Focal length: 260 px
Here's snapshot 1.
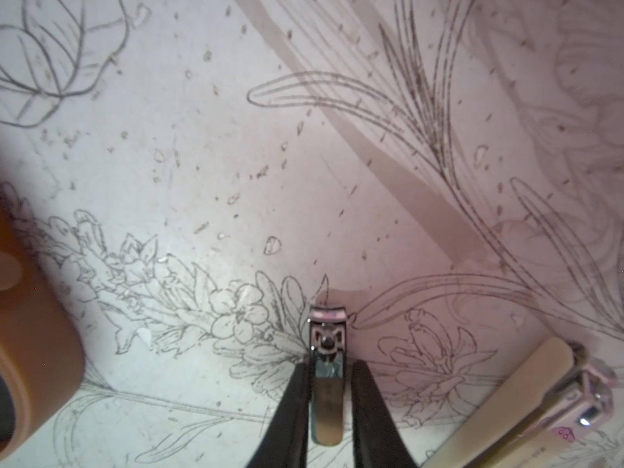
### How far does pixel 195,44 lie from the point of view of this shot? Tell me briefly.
Somewhere near 3.0 inches.

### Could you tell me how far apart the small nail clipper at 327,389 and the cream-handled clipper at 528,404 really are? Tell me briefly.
It comes to 2.6 inches.

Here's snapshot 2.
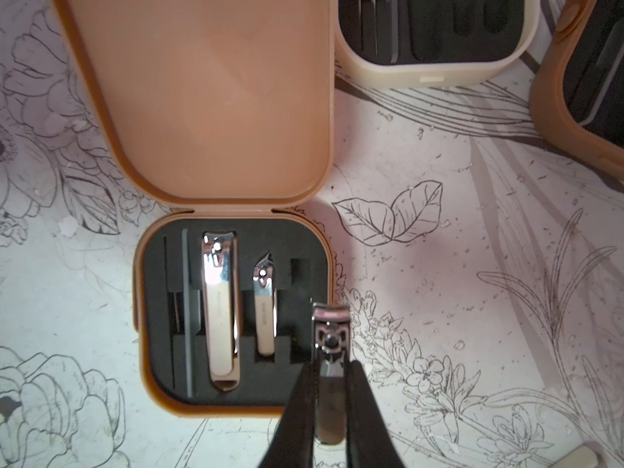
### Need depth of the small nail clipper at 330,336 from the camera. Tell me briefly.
Close to 3.5 inches.

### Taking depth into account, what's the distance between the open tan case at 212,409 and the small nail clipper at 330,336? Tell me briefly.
About 4.4 inches apart.

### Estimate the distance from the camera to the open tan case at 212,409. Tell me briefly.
I'd estimate 6.2 inches.

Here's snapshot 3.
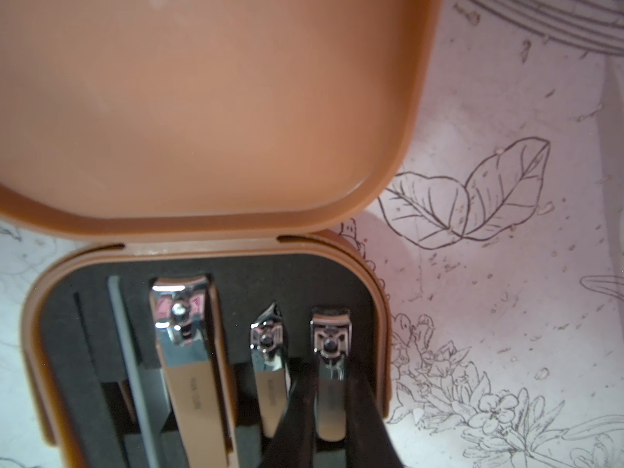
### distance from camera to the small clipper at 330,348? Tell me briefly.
I'd estimate 3.6 inches.

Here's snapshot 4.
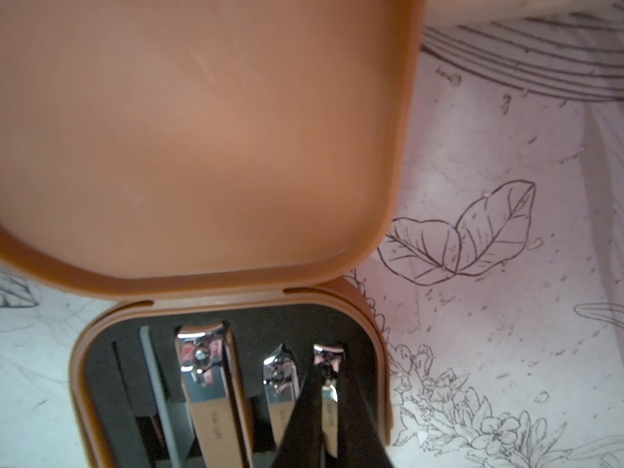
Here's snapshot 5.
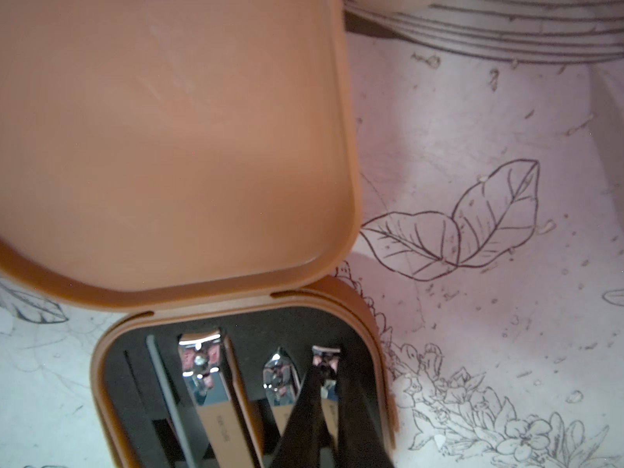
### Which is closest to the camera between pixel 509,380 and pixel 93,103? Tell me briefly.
Pixel 93,103 is closer.

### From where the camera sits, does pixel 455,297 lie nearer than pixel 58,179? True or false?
False.

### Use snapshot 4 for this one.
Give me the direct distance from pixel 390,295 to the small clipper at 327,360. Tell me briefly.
Somewhere around 1.4 inches.

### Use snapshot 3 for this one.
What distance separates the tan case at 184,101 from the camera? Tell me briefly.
The depth is 2.7 inches.

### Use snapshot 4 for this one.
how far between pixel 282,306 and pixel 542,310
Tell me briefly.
I'd say 4.3 inches.

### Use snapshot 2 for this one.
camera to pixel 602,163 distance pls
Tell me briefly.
It's roughly 5.4 inches from the lens.

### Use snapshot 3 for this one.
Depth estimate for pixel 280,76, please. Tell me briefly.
I'd say 2.7 inches.

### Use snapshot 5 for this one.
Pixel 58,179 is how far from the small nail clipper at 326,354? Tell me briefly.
Roughly 3.7 inches in a straight line.

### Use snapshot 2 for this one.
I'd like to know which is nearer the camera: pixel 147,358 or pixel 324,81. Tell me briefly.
pixel 324,81

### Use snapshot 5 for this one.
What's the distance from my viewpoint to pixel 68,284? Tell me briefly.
Roughly 3.5 inches.

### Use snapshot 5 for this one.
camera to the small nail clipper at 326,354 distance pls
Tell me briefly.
Somewhere near 3.6 inches.

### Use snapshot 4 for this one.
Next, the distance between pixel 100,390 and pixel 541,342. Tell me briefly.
I get 6.8 inches.

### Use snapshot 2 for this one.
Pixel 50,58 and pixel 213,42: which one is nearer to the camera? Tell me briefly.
The nearer one is pixel 213,42.

